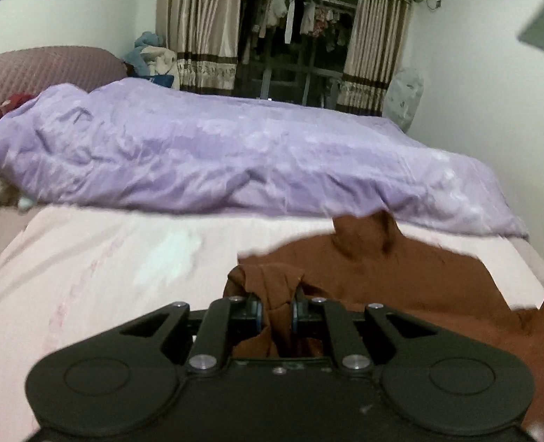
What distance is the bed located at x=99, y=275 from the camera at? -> 34.6 centimetres
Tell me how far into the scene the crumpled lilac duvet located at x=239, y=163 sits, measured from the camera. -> 58.3 centimetres
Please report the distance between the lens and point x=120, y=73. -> 147.0 centimetres
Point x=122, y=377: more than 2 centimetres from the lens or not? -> yes
